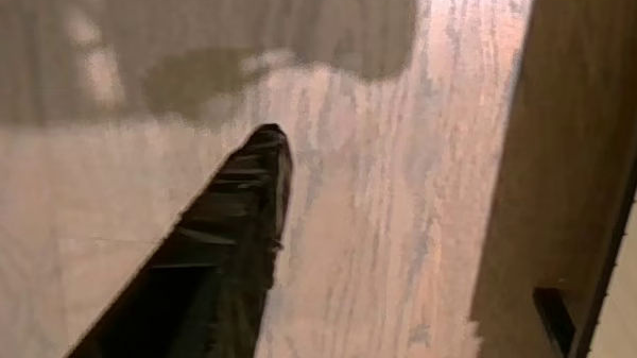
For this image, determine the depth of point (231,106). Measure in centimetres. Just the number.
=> 47
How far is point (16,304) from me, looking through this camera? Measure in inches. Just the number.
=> 21
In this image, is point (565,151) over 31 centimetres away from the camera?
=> Yes.
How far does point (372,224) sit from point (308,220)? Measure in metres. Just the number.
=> 0.05
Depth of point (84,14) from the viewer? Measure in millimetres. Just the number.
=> 449
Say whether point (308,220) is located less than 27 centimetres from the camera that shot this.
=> No.
